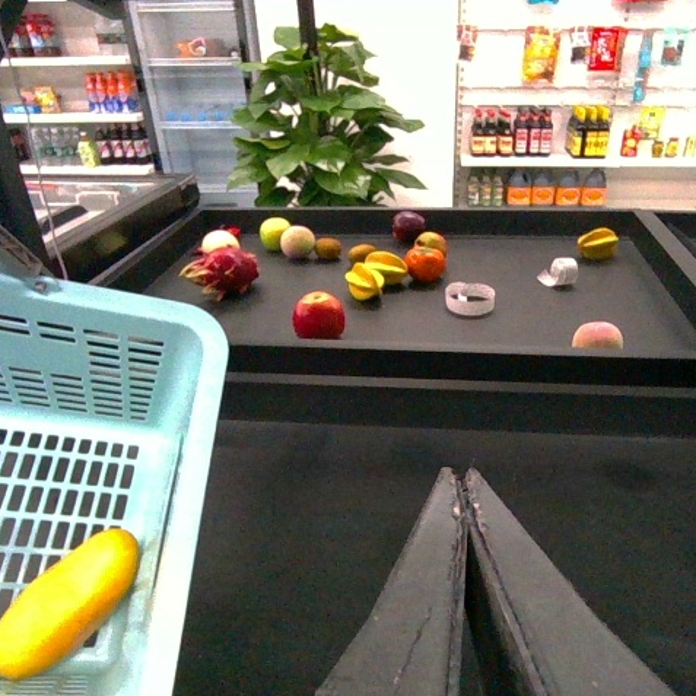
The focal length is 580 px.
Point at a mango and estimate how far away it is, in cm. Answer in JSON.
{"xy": [64, 600], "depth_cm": 41.8}
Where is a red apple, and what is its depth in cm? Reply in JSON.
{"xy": [320, 312], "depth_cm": 102.5}
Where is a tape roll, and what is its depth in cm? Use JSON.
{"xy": [470, 296], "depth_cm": 117.1}
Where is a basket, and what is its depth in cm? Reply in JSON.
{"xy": [60, 375], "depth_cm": 45.8}
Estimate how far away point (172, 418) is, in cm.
49.1
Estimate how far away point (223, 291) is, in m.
1.209
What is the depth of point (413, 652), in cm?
6.1
